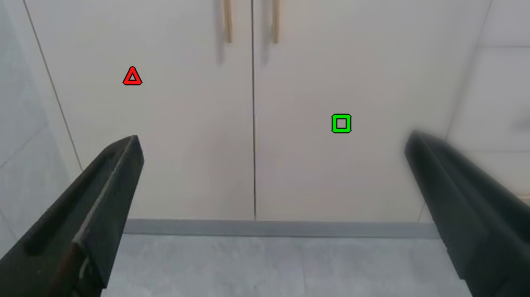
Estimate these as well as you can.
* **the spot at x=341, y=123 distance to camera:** 75.3 centimetres
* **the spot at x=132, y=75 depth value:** 68.1 centimetres
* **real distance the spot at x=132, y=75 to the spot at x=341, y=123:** 43.0 centimetres
